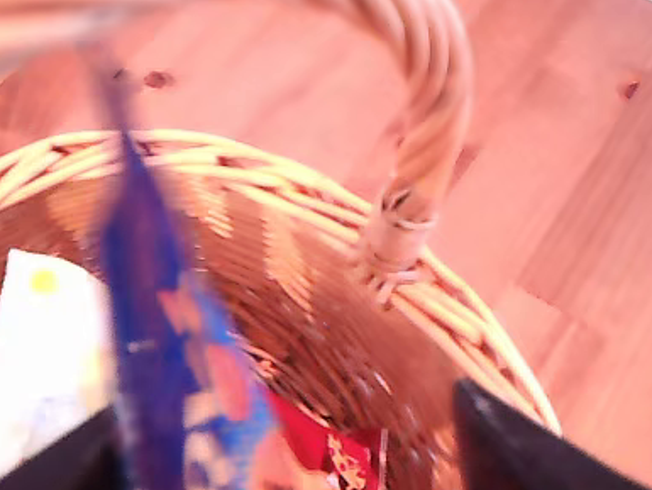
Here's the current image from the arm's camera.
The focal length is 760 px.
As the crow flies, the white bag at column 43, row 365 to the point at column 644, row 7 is 401 mm.
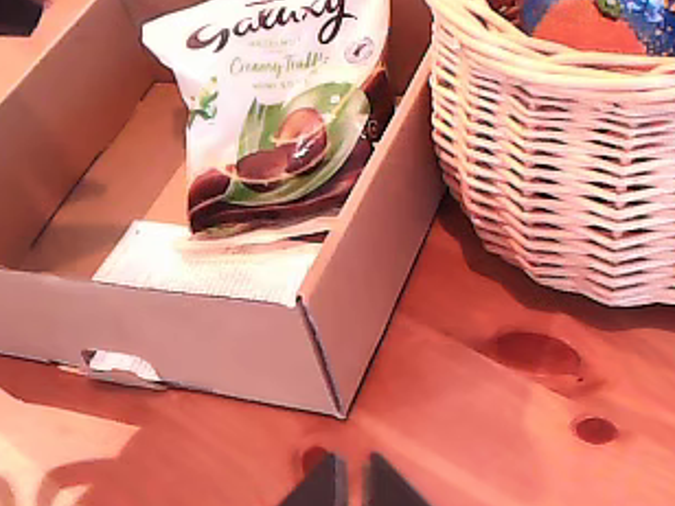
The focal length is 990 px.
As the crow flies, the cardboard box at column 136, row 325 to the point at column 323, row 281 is 81 mm.
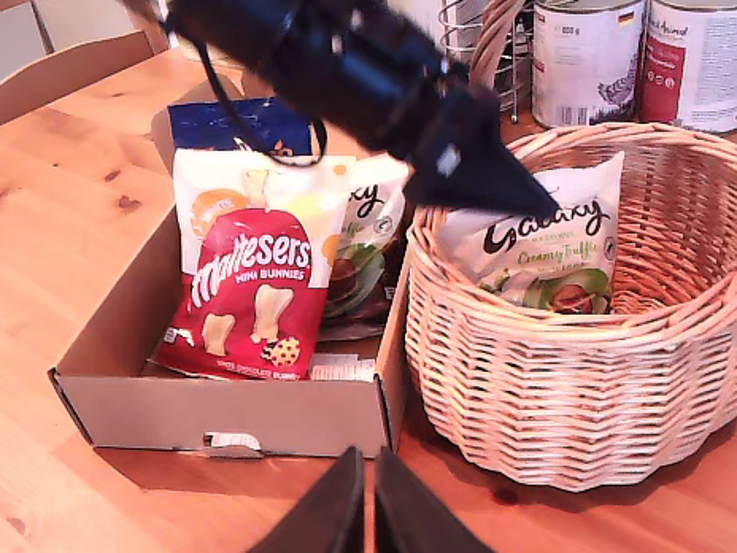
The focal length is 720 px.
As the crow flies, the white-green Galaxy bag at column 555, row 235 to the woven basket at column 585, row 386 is 116 mm.
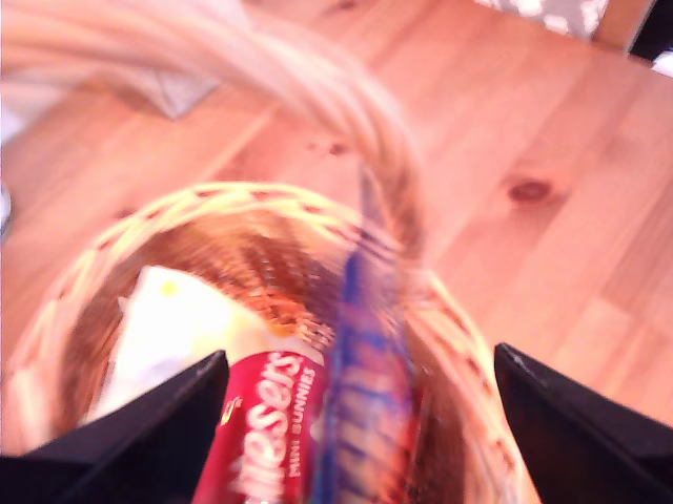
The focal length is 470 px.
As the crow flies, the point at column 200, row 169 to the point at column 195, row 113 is 62 mm.
